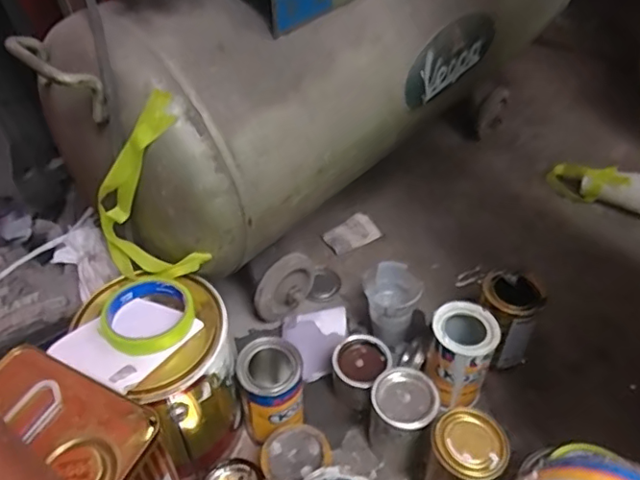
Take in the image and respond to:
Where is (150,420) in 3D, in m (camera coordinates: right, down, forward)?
(-0.140, 0.147, 0.452)

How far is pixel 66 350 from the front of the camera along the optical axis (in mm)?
543

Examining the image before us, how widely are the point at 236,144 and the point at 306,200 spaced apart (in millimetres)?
147

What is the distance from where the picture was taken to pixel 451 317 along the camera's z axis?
0.694 meters

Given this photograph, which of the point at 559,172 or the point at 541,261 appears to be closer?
the point at 541,261

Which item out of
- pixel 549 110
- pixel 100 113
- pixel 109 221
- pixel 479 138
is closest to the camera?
pixel 100 113

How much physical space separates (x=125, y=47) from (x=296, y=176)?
0.719ft

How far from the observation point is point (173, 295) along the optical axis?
0.597 metres

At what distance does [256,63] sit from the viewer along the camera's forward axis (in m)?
0.554

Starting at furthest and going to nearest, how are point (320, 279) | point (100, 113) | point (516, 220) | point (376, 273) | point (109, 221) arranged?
point (516, 220) > point (320, 279) > point (376, 273) > point (109, 221) > point (100, 113)

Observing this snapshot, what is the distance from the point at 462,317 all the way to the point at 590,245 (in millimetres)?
386

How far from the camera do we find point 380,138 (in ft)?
2.334

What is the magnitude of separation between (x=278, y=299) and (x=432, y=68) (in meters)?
0.384

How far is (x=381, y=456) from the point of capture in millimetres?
694

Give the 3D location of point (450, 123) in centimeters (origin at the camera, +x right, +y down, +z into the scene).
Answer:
(26.0, -23.5, 111.8)

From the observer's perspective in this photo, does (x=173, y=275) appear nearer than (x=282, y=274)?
Yes

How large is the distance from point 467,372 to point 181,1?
531 mm

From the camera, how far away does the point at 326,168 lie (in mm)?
648

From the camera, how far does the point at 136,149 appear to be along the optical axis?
20.30 inches

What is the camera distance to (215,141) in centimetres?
51.8

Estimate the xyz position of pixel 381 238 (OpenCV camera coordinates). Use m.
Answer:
(0.105, -0.003, 0.956)

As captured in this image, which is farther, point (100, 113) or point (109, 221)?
point (109, 221)

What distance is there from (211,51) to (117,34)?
9.1 cm
